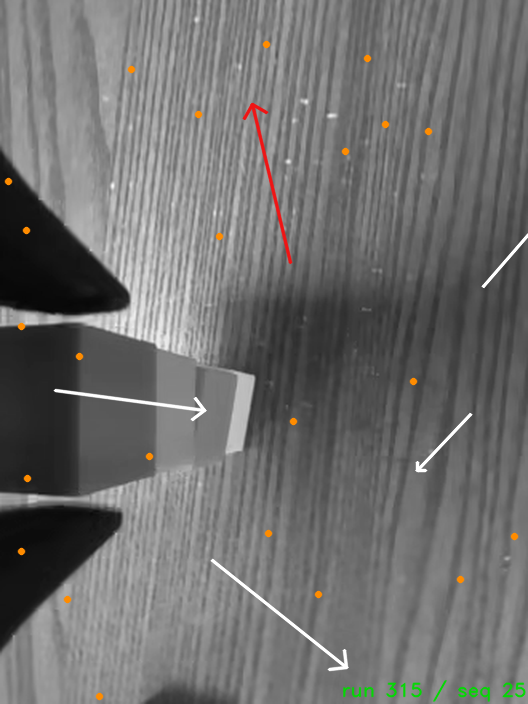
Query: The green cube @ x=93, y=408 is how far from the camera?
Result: 81 millimeters
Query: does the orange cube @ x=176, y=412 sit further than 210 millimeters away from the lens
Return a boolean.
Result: false
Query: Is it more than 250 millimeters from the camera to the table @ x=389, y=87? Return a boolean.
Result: false
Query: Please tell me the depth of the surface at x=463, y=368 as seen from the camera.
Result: 163 millimeters
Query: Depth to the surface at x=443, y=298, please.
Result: 166 millimeters
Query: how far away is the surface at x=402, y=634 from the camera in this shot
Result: 158 millimeters
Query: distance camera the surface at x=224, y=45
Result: 191 millimeters
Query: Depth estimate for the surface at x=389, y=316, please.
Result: 170 millimeters
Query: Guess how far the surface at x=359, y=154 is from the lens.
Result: 177 millimeters
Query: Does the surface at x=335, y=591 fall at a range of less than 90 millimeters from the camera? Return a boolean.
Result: false
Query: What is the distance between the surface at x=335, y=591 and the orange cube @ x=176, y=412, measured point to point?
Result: 94 millimeters
